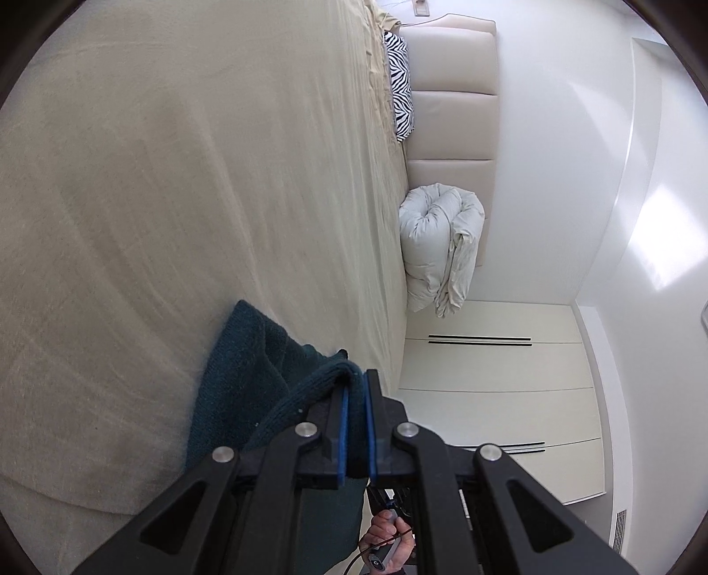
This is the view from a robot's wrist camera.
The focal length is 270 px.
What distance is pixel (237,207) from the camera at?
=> I'd say 12.5 centimetres.
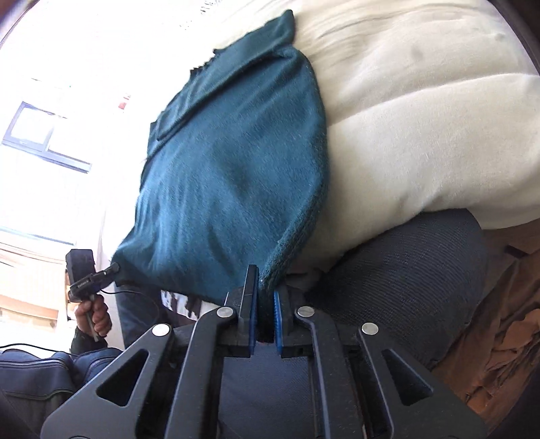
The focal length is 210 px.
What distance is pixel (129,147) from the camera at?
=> I'd say 83.9 centimetres.
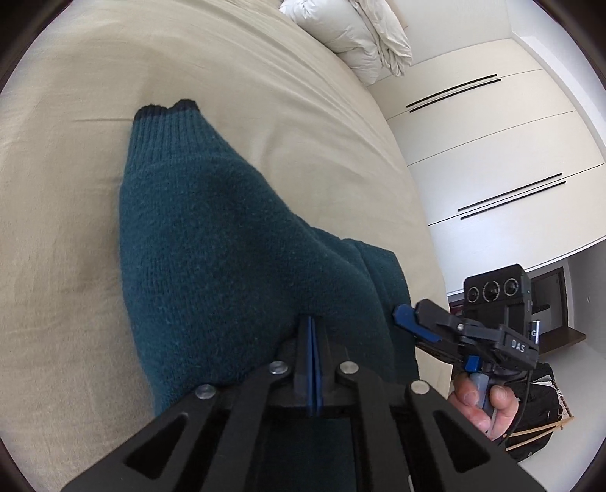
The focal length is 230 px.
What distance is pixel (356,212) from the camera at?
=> I'd say 26.7 centimetres.
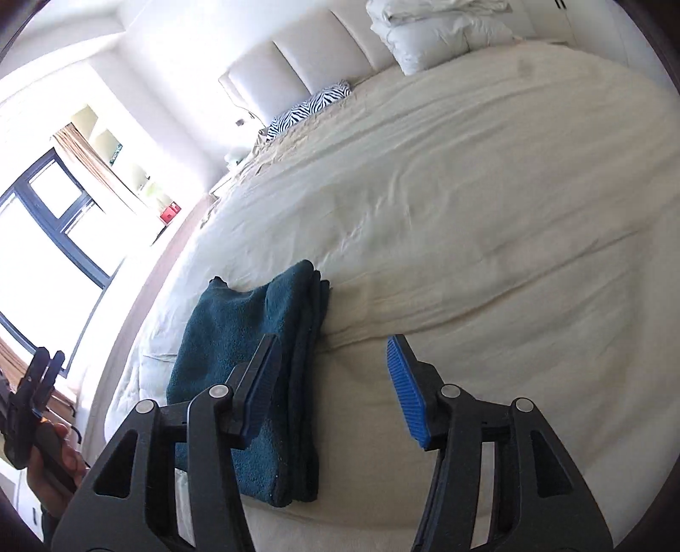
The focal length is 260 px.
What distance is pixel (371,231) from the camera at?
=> I'd say 30.6 centimetres.
